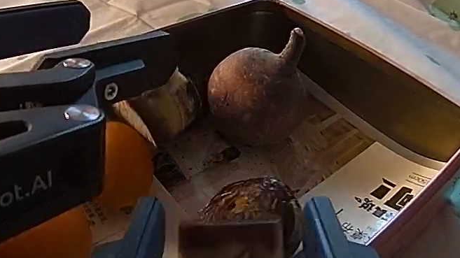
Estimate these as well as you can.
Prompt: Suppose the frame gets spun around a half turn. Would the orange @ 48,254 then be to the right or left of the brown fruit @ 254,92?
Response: right

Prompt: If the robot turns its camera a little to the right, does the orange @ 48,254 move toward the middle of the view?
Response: no

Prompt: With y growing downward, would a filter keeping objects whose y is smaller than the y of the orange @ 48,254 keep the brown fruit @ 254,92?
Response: yes

